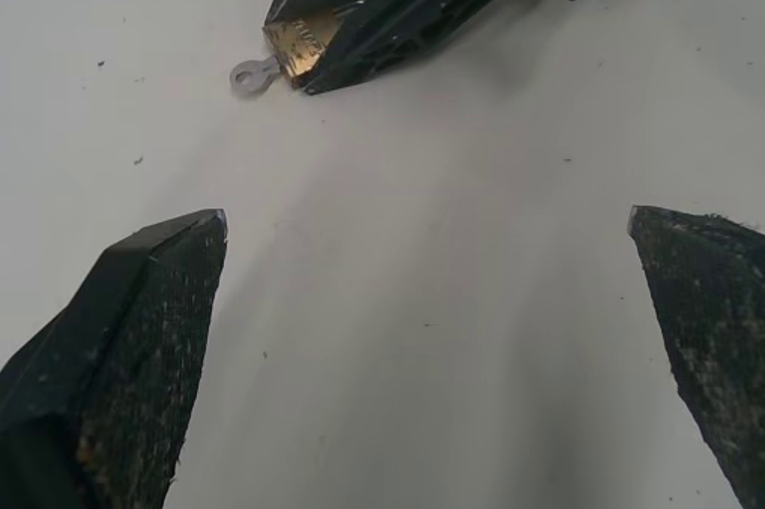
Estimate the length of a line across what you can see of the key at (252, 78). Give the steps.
Actual span ≈ 1.7 cm
Edge pixels: (231, 81), (280, 75)
Span in the image = sqrt((280 - 231)^2 + (81 - 75)^2) = 49 px
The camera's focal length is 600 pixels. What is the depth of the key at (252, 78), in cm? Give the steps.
Distance from the camera = focal length * actual span / span in the image = 600 * 1.7 / 49 = 20.8 cm
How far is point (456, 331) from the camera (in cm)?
15.0
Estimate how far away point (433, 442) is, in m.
0.137
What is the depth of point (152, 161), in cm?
18.6
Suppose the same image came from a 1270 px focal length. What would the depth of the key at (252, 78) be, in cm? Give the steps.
Distance from the camera = focal length * actual span / span in the image = 1270 * 1.7 / 49 = 44.1 cm
